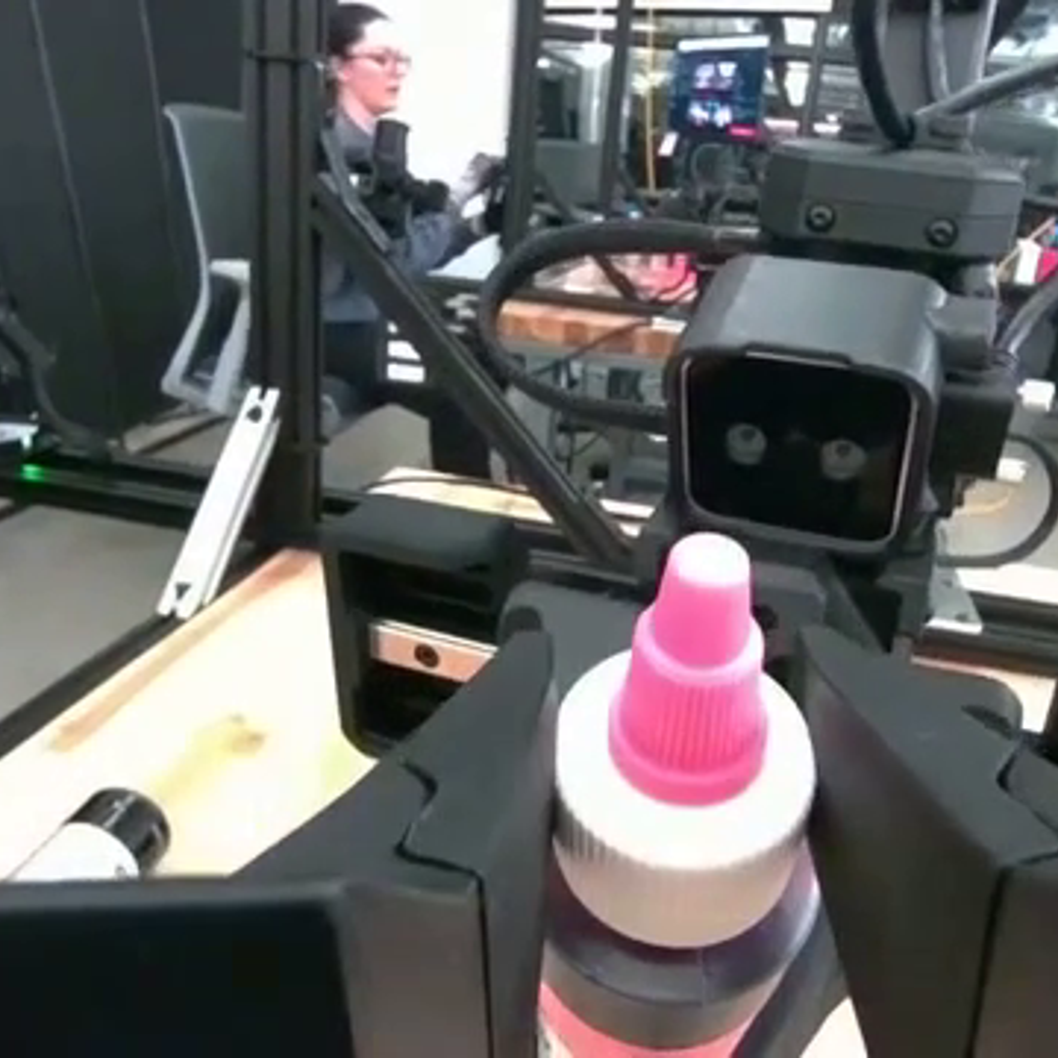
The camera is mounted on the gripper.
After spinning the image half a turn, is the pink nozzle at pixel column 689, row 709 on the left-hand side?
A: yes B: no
A

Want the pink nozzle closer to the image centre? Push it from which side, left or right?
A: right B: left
A

